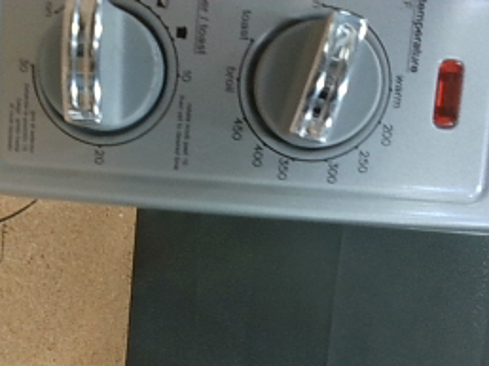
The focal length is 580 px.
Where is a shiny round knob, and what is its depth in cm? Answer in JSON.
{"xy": [319, 80], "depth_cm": 14.5}
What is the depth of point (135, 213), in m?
0.56
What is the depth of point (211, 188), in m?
0.17
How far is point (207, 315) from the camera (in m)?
0.55
